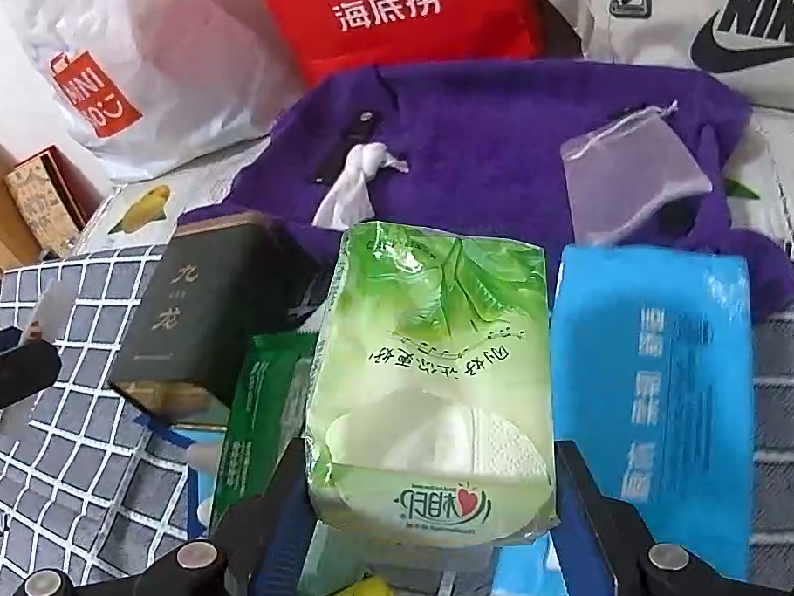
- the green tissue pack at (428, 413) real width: 2.1 in
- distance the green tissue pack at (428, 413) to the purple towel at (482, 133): 13.1 in
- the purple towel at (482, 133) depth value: 15.7 in
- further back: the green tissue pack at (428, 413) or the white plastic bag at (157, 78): The white plastic bag
